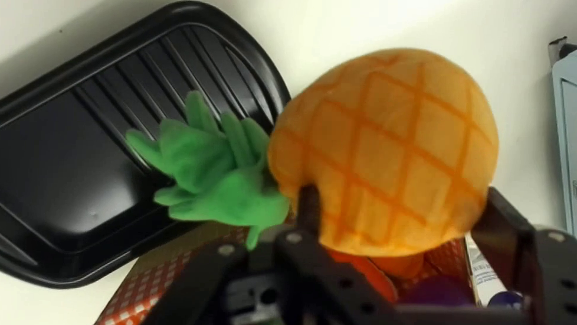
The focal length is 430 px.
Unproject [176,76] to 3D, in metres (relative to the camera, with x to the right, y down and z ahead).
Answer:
(-0.082, -0.063, 0.321)

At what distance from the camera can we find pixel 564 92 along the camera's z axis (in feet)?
1.169

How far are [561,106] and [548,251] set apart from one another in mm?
321

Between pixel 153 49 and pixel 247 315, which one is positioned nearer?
pixel 247 315

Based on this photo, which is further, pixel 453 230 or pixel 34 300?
pixel 34 300

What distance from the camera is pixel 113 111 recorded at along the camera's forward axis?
0.326 meters

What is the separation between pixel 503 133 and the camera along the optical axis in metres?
0.419

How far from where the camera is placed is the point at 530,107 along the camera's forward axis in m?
0.409

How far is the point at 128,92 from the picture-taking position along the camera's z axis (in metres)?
0.321

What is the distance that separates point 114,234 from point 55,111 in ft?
0.377

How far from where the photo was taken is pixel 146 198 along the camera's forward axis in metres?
0.370

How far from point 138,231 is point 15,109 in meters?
0.131

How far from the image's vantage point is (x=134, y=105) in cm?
32.7

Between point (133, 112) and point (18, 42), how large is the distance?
0.082 metres

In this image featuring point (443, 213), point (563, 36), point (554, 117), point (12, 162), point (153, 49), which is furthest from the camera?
point (554, 117)

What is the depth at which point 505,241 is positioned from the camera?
0.438 ft

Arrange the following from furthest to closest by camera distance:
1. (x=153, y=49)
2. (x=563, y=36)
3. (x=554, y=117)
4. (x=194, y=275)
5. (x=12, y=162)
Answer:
(x=554, y=117) → (x=563, y=36) → (x=12, y=162) → (x=153, y=49) → (x=194, y=275)

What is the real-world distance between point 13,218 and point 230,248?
12.03 inches

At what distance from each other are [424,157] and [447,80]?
3.1 cm

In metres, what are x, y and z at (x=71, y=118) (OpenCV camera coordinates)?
(-0.156, -0.032, 0.322)

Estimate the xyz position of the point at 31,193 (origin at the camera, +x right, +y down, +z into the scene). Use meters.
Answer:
(-0.197, 0.024, 0.346)

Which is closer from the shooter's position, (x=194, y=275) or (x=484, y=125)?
(x=194, y=275)

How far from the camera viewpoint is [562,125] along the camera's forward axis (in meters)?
0.380
